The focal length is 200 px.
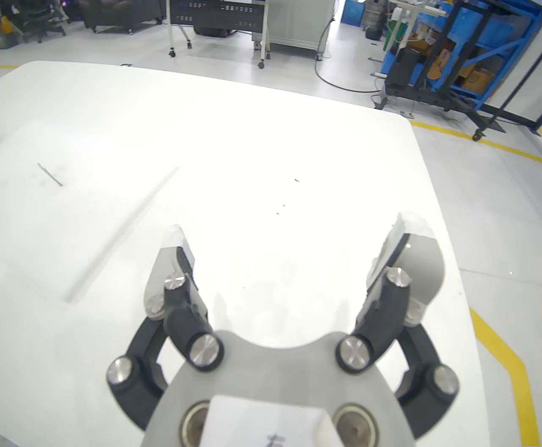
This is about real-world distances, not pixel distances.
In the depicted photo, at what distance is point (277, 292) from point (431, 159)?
1.883 m

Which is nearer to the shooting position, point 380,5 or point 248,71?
point 248,71

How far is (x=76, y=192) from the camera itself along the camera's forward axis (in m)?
0.244

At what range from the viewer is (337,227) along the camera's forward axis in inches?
9.89

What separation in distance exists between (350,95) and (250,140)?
2.234 meters

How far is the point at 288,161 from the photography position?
307mm

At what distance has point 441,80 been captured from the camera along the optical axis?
1914mm

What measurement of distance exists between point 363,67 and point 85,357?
3527mm

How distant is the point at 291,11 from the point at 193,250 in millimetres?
3345

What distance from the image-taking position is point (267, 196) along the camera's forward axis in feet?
0.879

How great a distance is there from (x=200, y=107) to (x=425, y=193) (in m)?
0.413

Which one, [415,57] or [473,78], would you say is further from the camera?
[473,78]

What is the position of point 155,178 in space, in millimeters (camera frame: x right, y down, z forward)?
(-156, -53, 268)

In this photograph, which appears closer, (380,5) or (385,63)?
(385,63)

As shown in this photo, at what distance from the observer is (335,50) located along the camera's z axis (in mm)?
2953

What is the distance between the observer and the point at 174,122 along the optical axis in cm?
34.0

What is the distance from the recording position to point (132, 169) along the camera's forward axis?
0.897 feet

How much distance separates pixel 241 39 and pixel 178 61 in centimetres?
125.3

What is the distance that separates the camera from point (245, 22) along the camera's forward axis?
2.146 metres

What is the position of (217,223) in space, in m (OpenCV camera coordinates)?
(-0.063, 0.007, 0.240)

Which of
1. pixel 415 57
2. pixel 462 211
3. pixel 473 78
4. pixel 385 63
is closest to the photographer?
pixel 462 211

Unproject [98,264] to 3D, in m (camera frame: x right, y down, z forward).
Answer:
(-0.180, 0.049, 0.200)

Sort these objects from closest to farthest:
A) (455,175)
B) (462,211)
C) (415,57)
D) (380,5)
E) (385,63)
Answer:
(462,211)
(455,175)
(415,57)
(385,63)
(380,5)
